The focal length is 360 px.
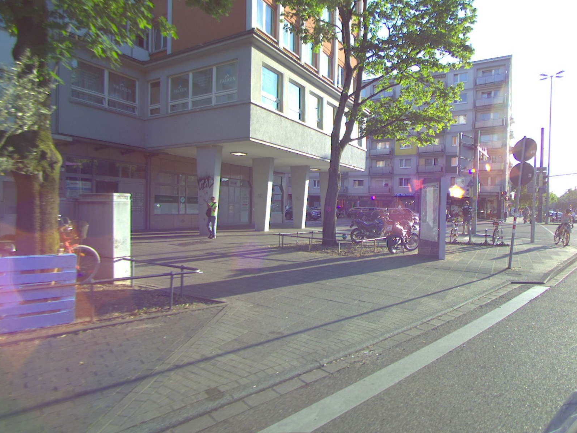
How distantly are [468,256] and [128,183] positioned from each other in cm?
1534

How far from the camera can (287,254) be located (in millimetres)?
10573

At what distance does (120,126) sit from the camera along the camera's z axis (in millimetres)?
17294

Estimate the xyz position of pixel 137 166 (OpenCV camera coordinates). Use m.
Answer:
(-8.04, -2.57, 19.29)

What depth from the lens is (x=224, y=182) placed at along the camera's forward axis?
81.6ft

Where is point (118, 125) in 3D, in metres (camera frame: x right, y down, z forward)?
(-8.04, -4.15, 17.13)

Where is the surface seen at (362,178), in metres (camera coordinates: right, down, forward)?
(11.85, -5.91, 57.08)

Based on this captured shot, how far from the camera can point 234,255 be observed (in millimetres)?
10500

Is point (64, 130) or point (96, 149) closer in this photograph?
point (64, 130)

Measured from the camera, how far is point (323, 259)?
9558 mm

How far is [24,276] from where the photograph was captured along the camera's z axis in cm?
504

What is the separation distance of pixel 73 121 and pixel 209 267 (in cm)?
1128

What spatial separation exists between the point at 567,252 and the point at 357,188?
152 feet

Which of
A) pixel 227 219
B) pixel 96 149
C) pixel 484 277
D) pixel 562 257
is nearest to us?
pixel 484 277

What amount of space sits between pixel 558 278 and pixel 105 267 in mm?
9333

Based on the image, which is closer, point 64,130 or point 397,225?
point 397,225

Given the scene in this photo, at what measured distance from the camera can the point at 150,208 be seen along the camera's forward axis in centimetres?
1870

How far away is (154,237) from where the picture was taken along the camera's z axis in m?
14.8

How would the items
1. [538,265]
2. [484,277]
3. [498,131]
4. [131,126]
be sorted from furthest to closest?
[498,131] → [131,126] → [538,265] → [484,277]

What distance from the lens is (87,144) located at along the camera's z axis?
16.1 metres

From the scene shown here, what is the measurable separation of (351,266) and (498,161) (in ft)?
151

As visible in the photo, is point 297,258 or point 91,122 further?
point 91,122

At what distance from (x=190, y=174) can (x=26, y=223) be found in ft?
54.0
